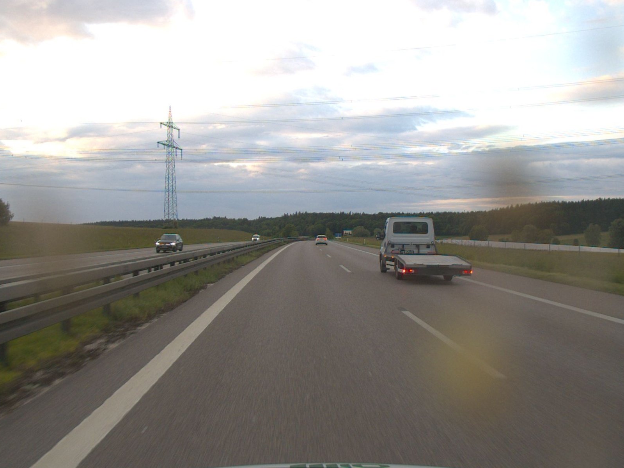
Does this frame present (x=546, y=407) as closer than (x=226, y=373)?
Yes

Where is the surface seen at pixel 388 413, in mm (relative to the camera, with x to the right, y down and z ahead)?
(655, 1465, 5413)

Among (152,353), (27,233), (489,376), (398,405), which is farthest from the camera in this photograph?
(27,233)

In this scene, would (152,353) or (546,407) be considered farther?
(152,353)

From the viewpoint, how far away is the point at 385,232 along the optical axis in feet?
81.2

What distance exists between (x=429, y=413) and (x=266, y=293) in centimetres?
1088

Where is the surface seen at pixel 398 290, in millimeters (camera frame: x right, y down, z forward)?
(2388, 1489, 17372)

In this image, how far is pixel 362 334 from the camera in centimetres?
966

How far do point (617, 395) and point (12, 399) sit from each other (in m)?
5.74

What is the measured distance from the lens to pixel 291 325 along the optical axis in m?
10.6

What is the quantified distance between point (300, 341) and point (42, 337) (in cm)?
349

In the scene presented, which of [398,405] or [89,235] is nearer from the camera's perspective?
[398,405]

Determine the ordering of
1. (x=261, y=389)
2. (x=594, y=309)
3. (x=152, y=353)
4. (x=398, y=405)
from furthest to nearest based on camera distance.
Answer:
(x=594, y=309) > (x=152, y=353) > (x=261, y=389) > (x=398, y=405)

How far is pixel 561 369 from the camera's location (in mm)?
7325

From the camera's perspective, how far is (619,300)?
51.3 ft

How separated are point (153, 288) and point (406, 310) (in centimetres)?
575

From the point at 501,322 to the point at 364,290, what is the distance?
248 inches

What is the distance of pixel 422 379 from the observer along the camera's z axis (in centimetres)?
670

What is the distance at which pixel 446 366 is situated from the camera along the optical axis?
740cm

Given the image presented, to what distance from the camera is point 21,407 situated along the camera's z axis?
18.2ft

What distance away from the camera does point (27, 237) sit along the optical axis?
186 feet

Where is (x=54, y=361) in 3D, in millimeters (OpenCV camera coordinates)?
(-3028, 1422, 7366)

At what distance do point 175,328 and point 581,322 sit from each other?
719cm
